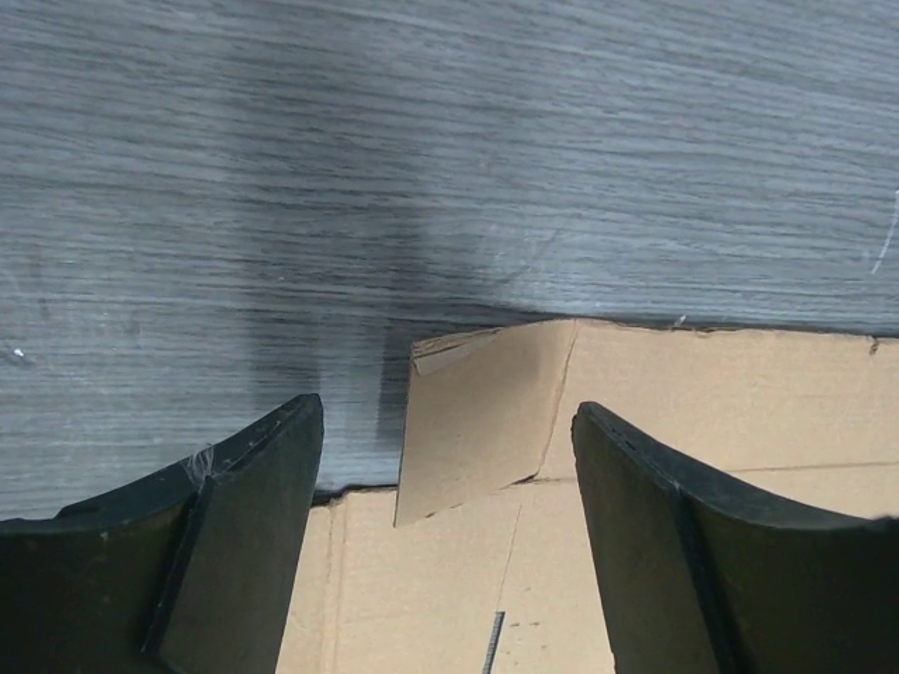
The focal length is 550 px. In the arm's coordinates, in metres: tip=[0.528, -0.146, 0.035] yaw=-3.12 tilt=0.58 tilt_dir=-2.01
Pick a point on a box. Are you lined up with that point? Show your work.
Box: pixel (457, 572)
Going straight down, the gripper lands at: (428, 379)
Gap right in the picture ~ 0.011 m
Gap up in the picture ~ -0.079 m
Picture right, in the arm's axes = (cos(yaw), sin(yaw)) = (cos(-3.12), sin(-3.12)) = (-1.000, -0.022)
Picture up, in the arm's axes = (-sin(yaw), cos(yaw)) = (0.022, -1.000)
Move = gap right * picture right + gap up * picture up = 0.011 * (-1.000, -0.022) + (-0.079) * (0.022, -1.000) = (-0.013, 0.079) m
New position = tip + move = (0.528, -0.146) + (-0.013, 0.079) = (0.515, -0.067) m
Length of the move = sqrt((-0.013)**2 + 0.079**2) = 0.080 m
Lined up (within 0.02 m)? 0.080 >= 0.02, so no
